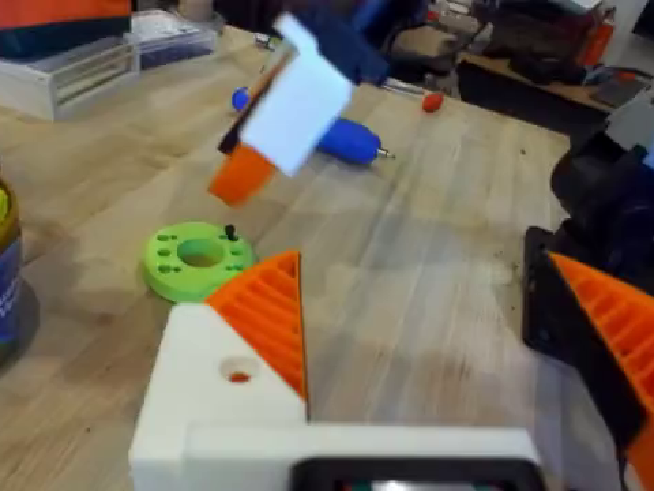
**Question:** What depth does the camera see point (421,393) at? In inches, please. Format: JSON
**Answer:** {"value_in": 14.1}

**Question:** How much more depth does point (489,70) have than point (480,269)? In inches, please. Format: JSON
**Answer:** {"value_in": 48.4}

**Question:** i need the depth for point (327,383)
In inches, please. Format: JSON
**Answer:** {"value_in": 13.6}

**Question:** how about point (560,108), is it farther than 30 in from the camera
Format: JSON
**Answer:** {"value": true}

**Question:** Work out how far point (444,315) is from the camera's viewpoint. In inches, please. Format: JSON
**Answer:** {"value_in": 17.0}

**Question:** the depth at point (638,150)? In inches, please. Format: JSON
**Answer:** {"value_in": 15.9}

**Question:** how far is it point (489,70) to point (421,393)
In inches, please. Format: JSON
**Answer:** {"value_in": 63.6}

